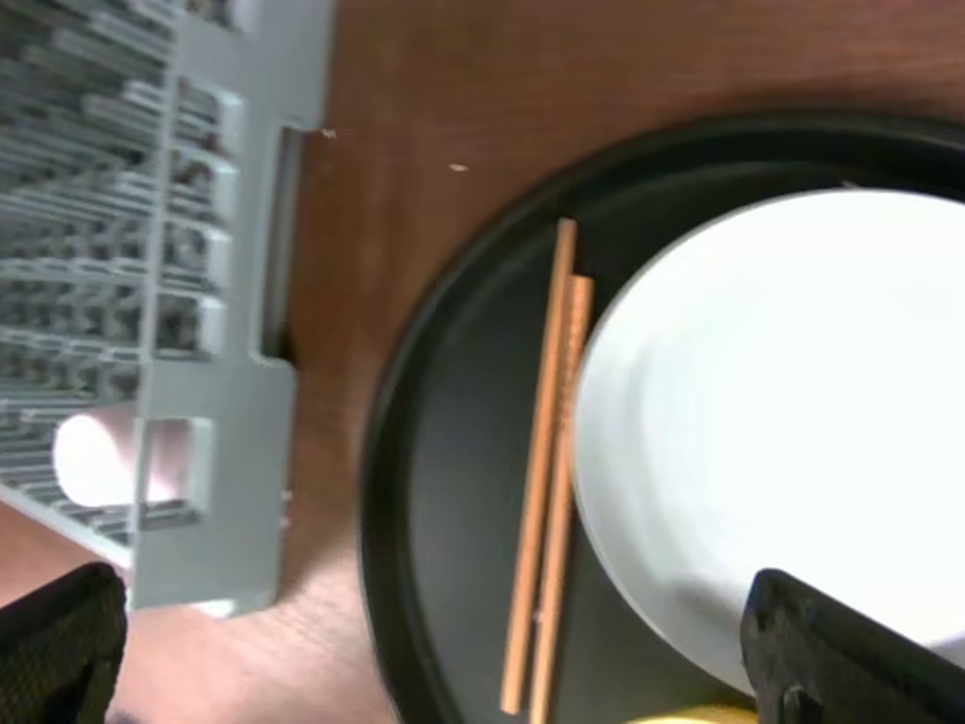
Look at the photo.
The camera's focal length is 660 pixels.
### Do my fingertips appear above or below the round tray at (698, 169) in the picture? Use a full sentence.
In the picture, the fingertips are below the round tray at (698, 169).

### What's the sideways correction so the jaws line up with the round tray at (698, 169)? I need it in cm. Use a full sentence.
In the left-right direction, the round tray at (698, 169) is displaced from the claw by 11.3 cm to the right.

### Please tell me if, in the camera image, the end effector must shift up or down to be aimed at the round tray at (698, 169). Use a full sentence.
In the wrist camera frame, the gripper points at the round tray at (698, 169) by going up.

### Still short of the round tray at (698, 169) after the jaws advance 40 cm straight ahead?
no

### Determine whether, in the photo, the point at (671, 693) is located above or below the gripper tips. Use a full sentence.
In the photo, the point at (671, 693) is below the gripper tips.

